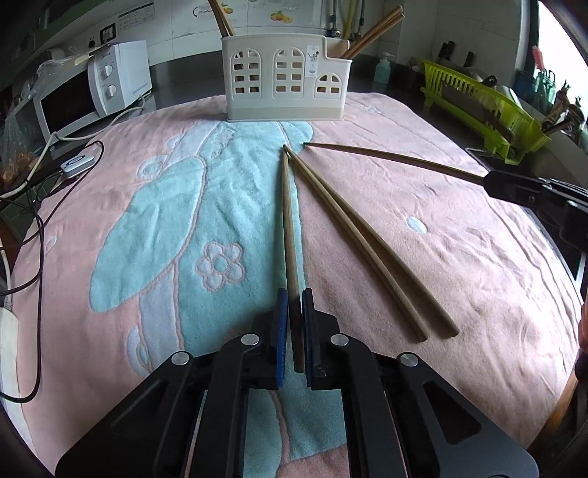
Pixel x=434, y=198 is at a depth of 21.6 centimetres.
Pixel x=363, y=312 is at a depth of 13.5 centimetres.
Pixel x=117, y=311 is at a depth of 11.8 centimetres.
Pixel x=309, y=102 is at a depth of 30.6 centimetres.
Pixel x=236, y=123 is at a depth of 31.1 centimetres.
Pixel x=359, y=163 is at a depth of 24.6 centimetres.
